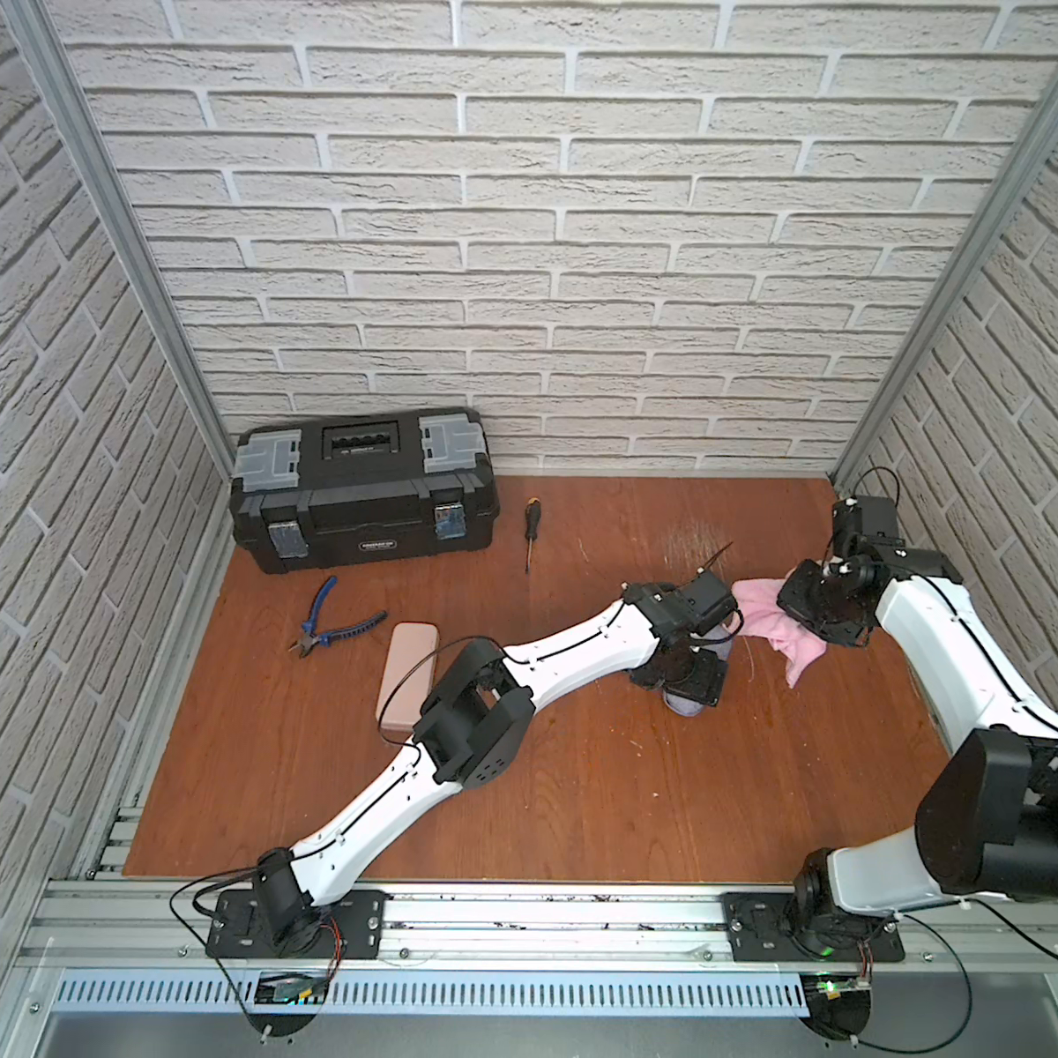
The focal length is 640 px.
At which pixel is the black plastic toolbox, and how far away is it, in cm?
(415, 484), 97.4 cm
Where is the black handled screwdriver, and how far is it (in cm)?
(531, 518), 114.2 cm
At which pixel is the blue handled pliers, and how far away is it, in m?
(310, 637), 0.984 m
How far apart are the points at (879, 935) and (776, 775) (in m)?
0.218
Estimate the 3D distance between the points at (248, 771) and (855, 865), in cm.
74.0
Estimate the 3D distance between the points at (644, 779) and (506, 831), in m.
0.201
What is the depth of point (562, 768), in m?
0.878
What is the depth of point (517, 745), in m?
0.628
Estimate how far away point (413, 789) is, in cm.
62.7
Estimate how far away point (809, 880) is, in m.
0.678
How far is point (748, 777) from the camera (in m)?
0.877
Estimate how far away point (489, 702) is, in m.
0.651
